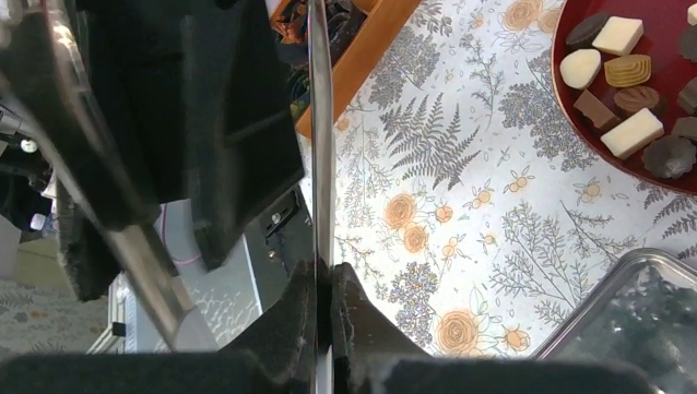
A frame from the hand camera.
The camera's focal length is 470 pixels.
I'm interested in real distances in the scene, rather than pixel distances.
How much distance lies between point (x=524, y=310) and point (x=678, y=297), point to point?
105 millimeters.
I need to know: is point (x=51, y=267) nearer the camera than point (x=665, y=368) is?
No.
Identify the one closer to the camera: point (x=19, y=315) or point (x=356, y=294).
Point (x=356, y=294).
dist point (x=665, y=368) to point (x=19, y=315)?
2431 millimeters.
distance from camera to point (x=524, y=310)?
383 millimeters.
